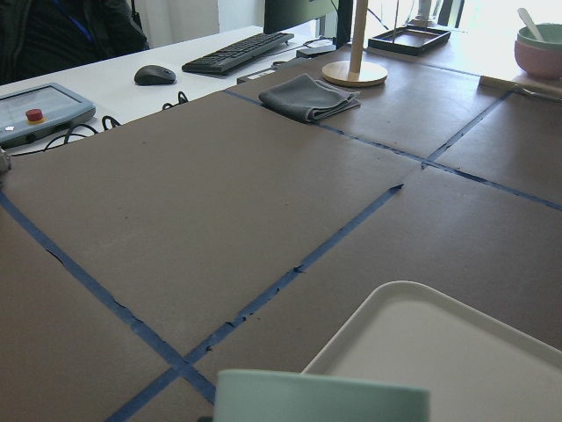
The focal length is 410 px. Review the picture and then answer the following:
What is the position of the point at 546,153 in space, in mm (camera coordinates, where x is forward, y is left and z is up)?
(535, -349, 79)

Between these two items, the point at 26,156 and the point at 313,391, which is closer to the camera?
the point at 313,391

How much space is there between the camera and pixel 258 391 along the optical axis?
4.59 inches

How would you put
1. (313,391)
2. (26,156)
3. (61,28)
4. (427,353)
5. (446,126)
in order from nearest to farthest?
(313,391) < (427,353) < (26,156) < (446,126) < (61,28)

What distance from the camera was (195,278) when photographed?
1.156 ft

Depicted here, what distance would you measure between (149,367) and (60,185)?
11.49 inches

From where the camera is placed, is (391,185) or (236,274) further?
(391,185)

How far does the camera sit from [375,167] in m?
0.51

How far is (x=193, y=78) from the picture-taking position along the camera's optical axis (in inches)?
42.00

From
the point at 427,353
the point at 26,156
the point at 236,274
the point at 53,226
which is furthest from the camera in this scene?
the point at 26,156

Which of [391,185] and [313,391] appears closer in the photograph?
[313,391]

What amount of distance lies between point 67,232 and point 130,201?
7.1cm

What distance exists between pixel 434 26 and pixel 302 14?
1.160 feet

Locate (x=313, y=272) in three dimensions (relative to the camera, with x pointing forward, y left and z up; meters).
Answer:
(0.358, -0.028, -0.051)

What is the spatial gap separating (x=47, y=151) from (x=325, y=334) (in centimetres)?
45.2

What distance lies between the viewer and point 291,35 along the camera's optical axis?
1.34 meters

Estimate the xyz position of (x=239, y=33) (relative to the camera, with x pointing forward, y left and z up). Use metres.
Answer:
(1.466, 0.151, 0.644)

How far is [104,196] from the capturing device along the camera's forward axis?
1.494 feet

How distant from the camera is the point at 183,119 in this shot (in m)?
0.63

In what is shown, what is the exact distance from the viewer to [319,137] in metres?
0.58

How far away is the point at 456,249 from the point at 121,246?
315mm

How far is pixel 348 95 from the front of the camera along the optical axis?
0.67 meters

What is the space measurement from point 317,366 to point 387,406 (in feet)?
0.57
